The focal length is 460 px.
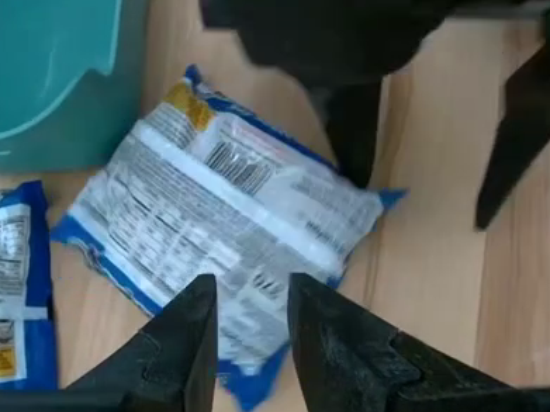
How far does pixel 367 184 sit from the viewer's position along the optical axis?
22.1 centimetres

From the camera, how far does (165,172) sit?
20.7 cm

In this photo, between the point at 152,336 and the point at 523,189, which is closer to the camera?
the point at 152,336

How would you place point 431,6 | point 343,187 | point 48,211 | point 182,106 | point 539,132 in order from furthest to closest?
point 48,211
point 182,106
point 343,187
point 539,132
point 431,6

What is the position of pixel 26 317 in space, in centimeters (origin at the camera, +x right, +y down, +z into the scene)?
(-12.9, 5.7, 21.8)

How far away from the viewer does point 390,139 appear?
22.7 cm

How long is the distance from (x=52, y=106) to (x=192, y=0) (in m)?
0.131

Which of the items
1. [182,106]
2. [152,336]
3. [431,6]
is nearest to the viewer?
[152,336]

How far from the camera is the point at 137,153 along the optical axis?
0.216 m

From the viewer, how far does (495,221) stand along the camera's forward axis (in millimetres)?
212

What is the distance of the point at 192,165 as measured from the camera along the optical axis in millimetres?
204

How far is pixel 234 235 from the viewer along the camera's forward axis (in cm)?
19.3

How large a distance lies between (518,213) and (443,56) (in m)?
0.081

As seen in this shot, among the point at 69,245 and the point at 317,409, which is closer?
the point at 317,409

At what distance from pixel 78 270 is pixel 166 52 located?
13.4 centimetres

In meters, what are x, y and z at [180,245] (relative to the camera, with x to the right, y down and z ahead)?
(-0.042, 0.017, 0.198)

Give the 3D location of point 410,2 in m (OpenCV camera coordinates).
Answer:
(0.026, -0.040, 0.095)

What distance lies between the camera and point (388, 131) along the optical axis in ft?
0.750

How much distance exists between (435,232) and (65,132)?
6.67 inches

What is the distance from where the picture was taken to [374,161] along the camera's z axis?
0.222 m

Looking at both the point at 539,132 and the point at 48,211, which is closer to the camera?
the point at 539,132

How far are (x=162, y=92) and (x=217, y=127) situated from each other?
6.8cm

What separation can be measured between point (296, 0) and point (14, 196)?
0.197 metres
